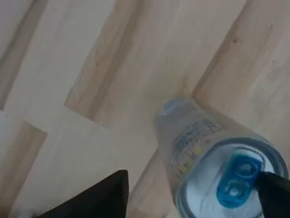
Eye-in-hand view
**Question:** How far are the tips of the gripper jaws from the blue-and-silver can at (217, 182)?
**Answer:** That's about 8 millimeters.

